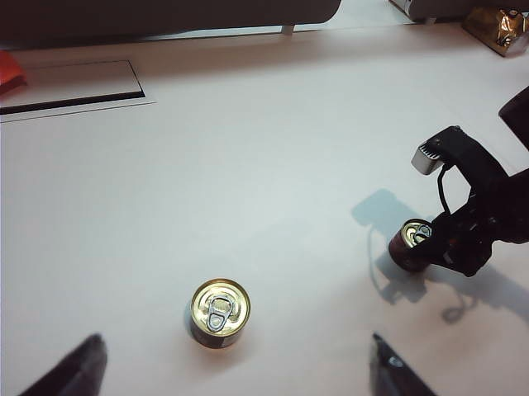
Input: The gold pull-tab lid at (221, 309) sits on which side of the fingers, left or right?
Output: Looks like left.
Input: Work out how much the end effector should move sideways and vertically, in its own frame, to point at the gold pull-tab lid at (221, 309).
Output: Shift 0.038 m left and 0.171 m down.
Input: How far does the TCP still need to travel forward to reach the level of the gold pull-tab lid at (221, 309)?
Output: 0.182 m ahead.
